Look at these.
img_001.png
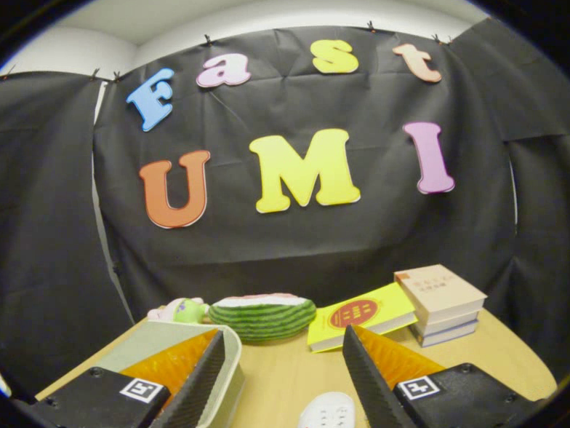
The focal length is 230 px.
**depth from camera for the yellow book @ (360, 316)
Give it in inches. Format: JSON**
{"answer_in": 19.0}

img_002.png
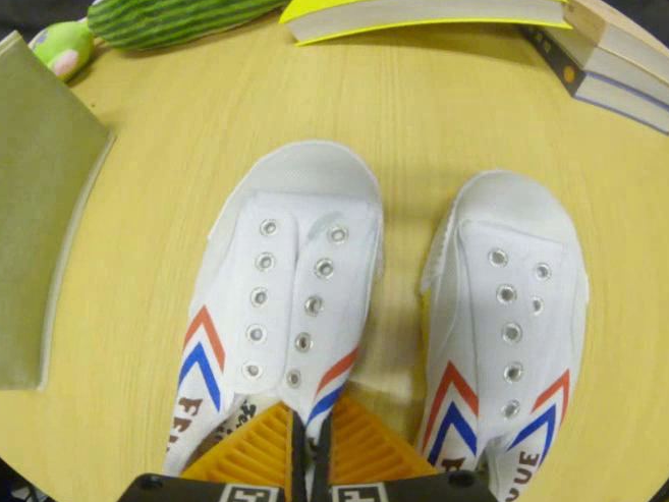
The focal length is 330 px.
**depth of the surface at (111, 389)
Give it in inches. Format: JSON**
{"answer_in": 6.5}

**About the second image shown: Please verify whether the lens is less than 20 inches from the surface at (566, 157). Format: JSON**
{"answer": true}

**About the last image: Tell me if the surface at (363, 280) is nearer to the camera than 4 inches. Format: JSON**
{"answer": false}

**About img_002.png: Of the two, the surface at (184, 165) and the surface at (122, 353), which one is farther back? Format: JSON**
{"answer": "surface at (184, 165)"}

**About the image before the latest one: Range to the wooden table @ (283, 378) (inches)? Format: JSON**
{"answer_in": 14.4}

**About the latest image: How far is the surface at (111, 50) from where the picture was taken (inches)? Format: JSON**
{"answer_in": 13.3}

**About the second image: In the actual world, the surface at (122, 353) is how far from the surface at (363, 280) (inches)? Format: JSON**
{"answer_in": 6.6}

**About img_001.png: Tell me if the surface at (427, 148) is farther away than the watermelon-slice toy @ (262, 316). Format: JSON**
{"answer": true}

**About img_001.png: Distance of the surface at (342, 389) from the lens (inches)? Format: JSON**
{"answer_in": 12.2}

